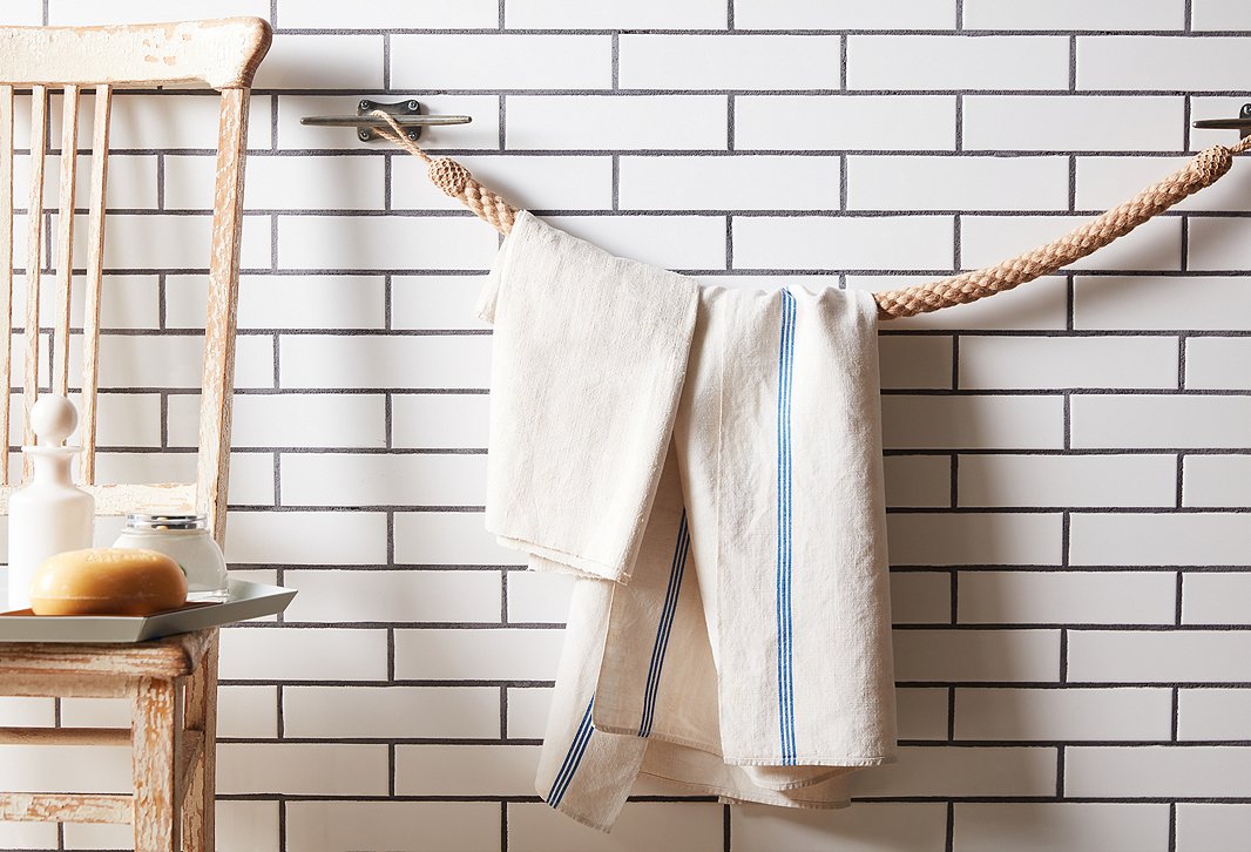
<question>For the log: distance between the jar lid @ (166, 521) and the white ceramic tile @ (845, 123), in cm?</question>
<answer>About 71.0 centimetres.</answer>
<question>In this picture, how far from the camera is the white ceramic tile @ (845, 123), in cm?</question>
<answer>About 134.6 centimetres.</answer>
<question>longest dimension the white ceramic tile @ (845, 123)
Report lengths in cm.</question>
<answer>About 20.8 centimetres.</answer>
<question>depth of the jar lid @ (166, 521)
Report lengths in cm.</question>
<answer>About 109.6 centimetres.</answer>
